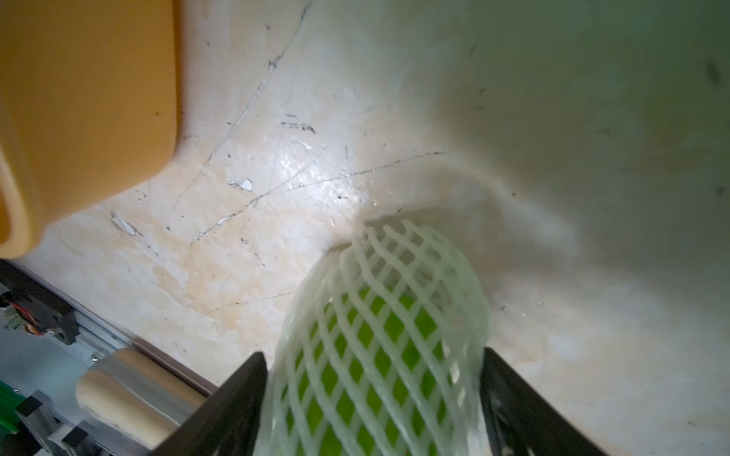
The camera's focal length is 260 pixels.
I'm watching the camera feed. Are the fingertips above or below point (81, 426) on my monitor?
Above.

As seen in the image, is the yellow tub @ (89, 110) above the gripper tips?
Yes.

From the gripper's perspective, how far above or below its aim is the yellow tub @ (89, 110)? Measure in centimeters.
Up 8.2 centimetres.

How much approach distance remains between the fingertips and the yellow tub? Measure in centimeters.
2.6 centimetres.

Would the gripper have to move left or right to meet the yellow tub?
Left.

